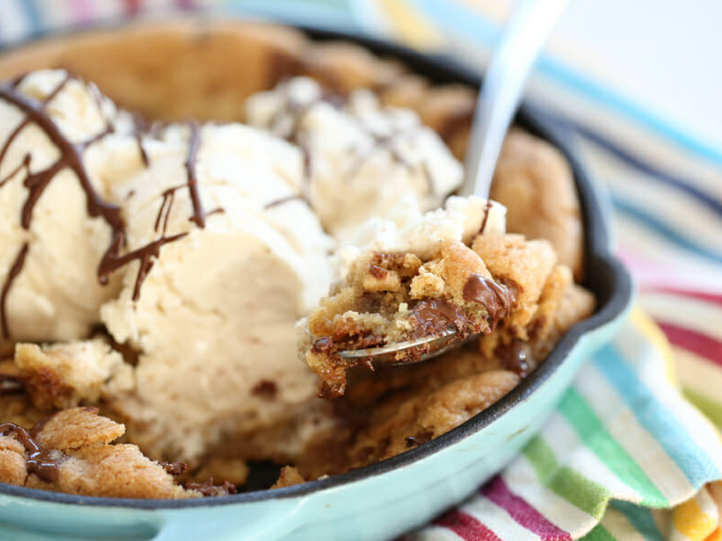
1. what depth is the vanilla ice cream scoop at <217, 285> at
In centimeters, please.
22.8
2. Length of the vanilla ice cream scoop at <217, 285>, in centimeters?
6.2
